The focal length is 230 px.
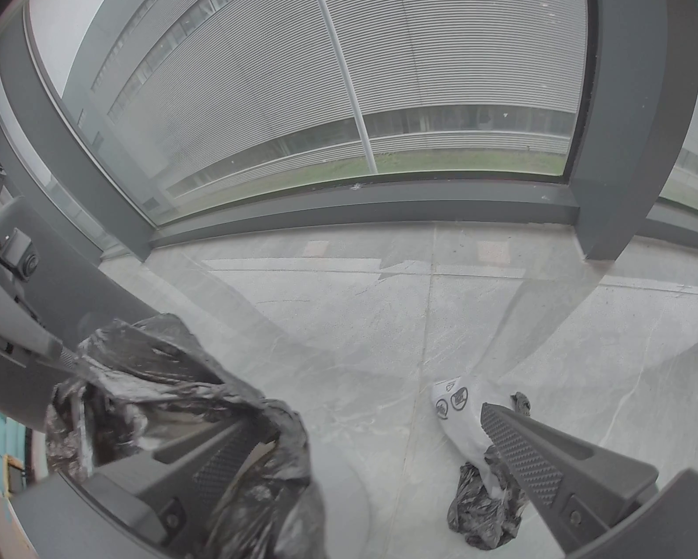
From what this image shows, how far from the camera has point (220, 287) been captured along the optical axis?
1.637 ft

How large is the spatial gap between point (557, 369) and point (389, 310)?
239 mm

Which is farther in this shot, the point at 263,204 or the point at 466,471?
the point at 263,204

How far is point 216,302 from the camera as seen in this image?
0.475m

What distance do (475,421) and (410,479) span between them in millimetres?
113

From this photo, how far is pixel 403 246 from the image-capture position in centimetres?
38.8

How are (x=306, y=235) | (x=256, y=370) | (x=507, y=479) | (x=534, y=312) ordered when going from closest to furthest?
(x=507, y=479) < (x=534, y=312) < (x=256, y=370) < (x=306, y=235)

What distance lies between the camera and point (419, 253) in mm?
367

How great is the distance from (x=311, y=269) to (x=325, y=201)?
150 mm

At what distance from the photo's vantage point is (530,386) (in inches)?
7.94

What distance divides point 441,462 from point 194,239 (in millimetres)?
876

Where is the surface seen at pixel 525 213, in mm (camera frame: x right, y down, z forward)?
(295, -116, 315)

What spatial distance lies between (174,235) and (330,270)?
2.322 feet

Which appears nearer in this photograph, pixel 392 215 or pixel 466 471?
pixel 466 471

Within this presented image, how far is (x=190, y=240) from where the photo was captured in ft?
2.343

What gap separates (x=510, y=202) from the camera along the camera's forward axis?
0.312 m

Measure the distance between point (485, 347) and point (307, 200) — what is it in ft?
1.460

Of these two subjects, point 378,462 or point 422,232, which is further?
point 422,232

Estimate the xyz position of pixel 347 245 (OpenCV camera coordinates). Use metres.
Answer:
(-0.004, -0.065, 0.436)

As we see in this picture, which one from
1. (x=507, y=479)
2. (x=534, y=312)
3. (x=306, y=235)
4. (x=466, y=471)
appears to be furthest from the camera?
(x=306, y=235)

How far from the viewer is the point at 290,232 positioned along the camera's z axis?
0.523 m

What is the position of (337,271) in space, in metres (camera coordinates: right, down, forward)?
(-0.020, -0.015, 0.403)

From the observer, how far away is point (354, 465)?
0.726ft
